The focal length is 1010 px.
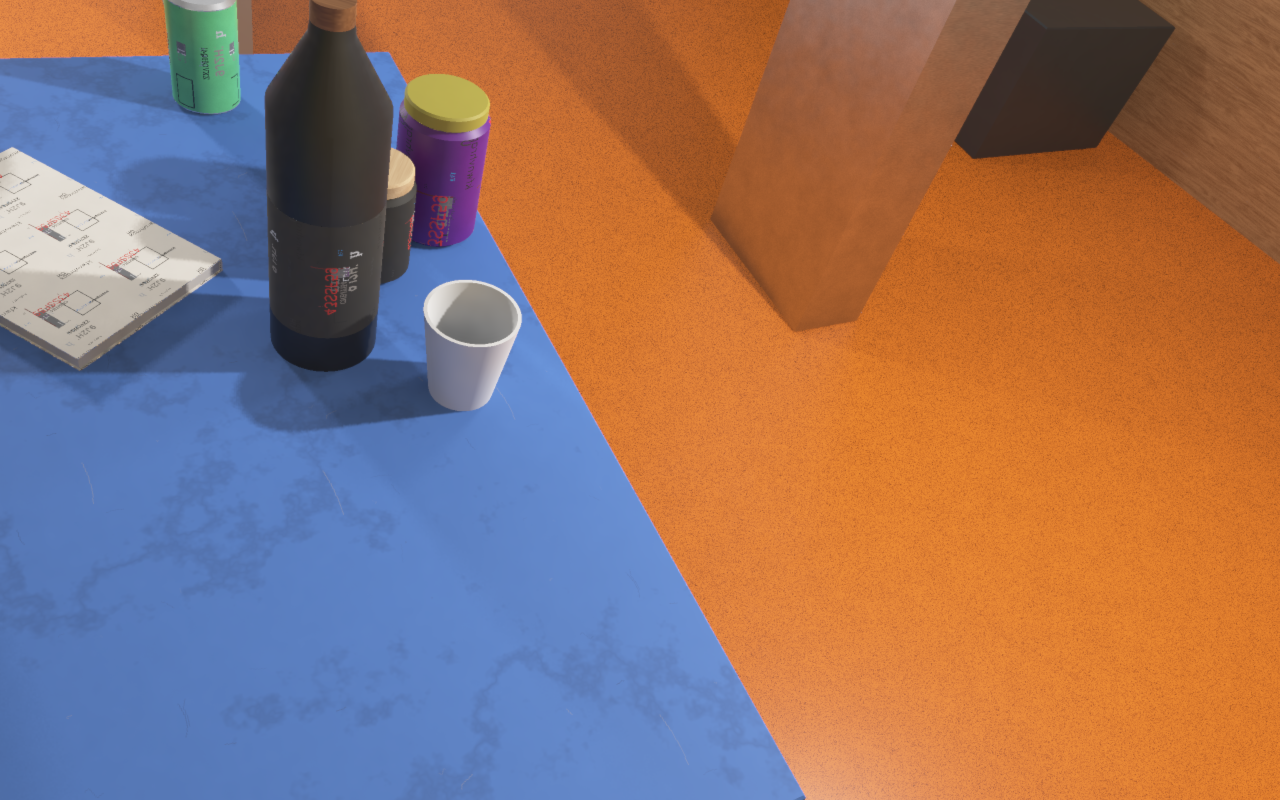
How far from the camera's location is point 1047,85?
9.317ft

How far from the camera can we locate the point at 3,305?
0.800 m

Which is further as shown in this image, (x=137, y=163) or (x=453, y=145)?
(x=137, y=163)

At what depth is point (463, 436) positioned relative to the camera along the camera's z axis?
0.842 m

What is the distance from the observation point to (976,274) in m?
2.537

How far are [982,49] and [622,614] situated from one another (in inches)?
56.13

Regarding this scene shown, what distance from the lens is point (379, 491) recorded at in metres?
0.785

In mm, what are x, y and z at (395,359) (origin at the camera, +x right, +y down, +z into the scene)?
(-214, -35, 882)

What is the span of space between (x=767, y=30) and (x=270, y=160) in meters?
2.755

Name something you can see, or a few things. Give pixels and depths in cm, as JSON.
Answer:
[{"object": "bottle", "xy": [326, 193], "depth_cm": 72.2}, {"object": "book", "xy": [84, 264], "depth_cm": 85.0}]

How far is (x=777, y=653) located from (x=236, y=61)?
115.8cm

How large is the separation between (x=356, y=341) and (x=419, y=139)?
0.651ft

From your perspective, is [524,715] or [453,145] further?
[453,145]

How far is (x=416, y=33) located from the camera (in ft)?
8.745

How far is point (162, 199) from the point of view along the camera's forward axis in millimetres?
947

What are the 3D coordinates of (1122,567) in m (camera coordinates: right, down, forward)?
(0.938, 0.326, 1.959)

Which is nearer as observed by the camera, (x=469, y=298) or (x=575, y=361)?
(x=469, y=298)

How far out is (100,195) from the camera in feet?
2.987
